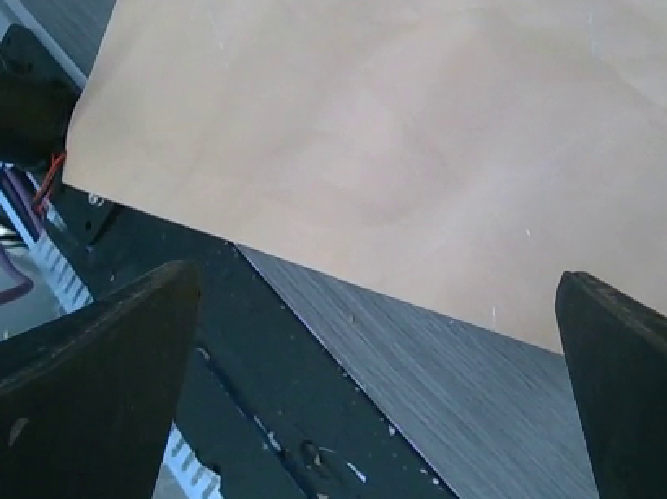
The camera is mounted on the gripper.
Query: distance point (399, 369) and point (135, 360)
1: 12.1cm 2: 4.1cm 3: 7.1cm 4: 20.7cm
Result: 4: 20.7cm
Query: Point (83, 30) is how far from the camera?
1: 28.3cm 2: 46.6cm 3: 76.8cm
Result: 2: 46.6cm
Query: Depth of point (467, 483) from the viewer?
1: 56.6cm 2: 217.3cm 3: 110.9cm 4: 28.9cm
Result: 4: 28.9cm
